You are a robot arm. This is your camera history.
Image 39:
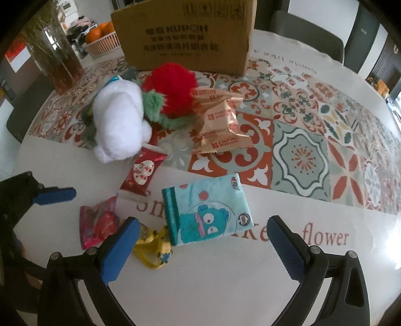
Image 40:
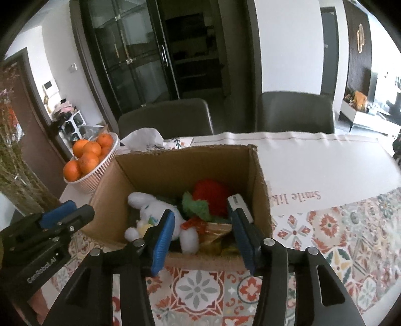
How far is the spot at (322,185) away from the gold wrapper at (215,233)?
~0.301 m
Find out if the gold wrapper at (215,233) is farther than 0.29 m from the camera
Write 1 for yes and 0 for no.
0
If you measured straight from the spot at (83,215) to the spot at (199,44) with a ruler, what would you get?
~3.177 m
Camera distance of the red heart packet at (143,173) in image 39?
~0.151 m
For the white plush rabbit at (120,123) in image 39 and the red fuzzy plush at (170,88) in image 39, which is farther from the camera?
The red fuzzy plush
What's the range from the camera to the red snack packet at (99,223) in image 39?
~0.128 m
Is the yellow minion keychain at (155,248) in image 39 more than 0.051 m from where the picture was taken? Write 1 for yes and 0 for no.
1
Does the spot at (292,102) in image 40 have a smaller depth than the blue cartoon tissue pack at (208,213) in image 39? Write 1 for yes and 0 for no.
0
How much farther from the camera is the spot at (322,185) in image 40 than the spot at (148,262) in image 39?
0.175 m
